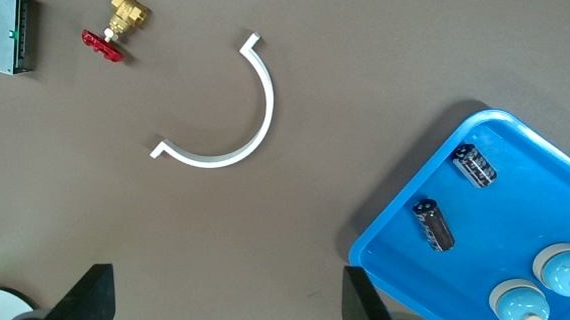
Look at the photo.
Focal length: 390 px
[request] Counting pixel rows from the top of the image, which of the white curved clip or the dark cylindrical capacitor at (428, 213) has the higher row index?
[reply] the dark cylindrical capacitor
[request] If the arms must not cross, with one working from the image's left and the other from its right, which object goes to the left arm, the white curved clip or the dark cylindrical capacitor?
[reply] the white curved clip
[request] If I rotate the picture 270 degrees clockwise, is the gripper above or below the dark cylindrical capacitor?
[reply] below
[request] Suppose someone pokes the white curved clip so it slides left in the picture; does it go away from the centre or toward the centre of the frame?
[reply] away from the centre
